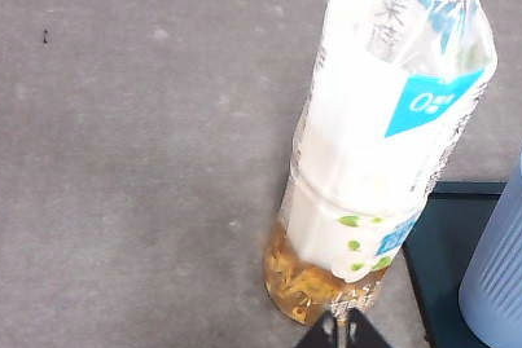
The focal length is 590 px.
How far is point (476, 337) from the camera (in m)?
0.32
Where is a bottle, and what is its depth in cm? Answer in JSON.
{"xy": [406, 60], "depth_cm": 18.0}
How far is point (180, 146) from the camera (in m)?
0.37
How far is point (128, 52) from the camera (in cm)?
41.2
